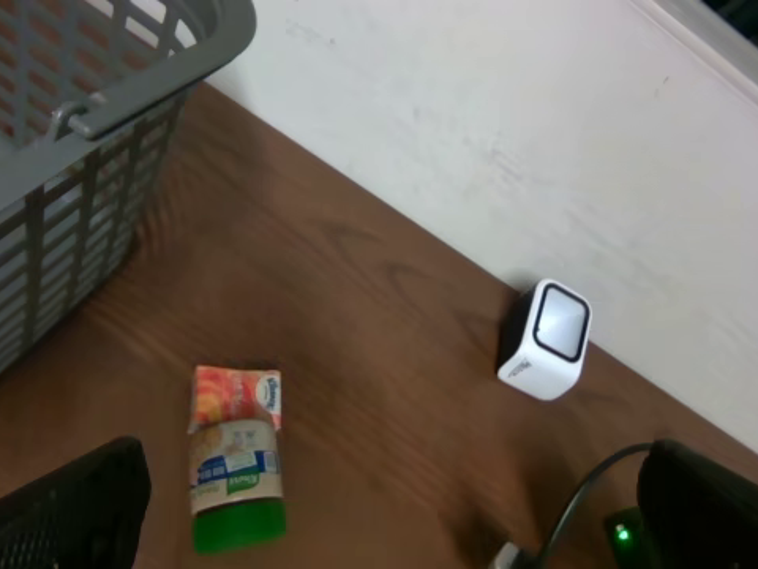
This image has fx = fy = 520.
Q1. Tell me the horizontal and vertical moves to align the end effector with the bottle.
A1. 10.8 cm left / 22.6 cm down

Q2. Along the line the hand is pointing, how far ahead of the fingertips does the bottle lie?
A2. approximately 18.3 cm

